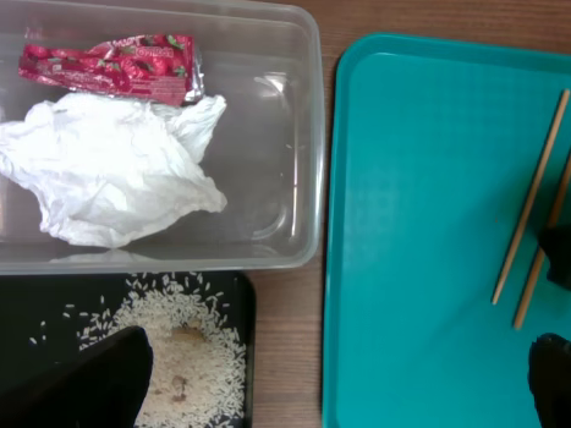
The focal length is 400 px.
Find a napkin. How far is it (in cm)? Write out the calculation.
Position in the image: (110, 171)
Edges: (96, 94), (96, 246)
Span in pixels = 246 - 94 = 152 px
Actual span ≈ 12.3 cm
Distance from the camera = focal length · actual span / span in pixels = 400 · 12.3 / 152 = 32.4 cm
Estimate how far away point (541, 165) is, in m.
0.420
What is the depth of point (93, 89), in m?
0.317
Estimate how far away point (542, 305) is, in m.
0.418
